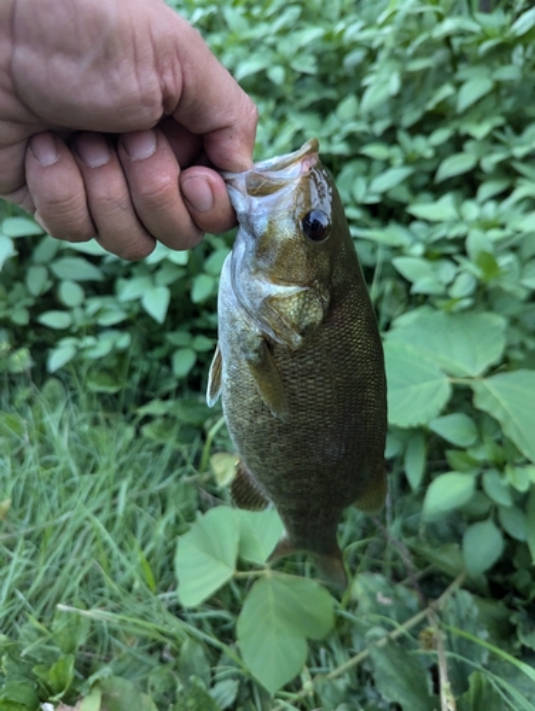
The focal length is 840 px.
i need the depth for the broad leaf at 282,626 About 56.1 centimeters.
Which is nearest the camera out of the spot at 2,455 and the spot at 483,214? The spot at 483,214.
How far is the spot at 495,73 away from the broad leaf at 282,626? About 49.6 centimeters.
I need to know: is the spot at 96,209 nearer the camera than the spot at 495,73 is? Yes or no? Yes.
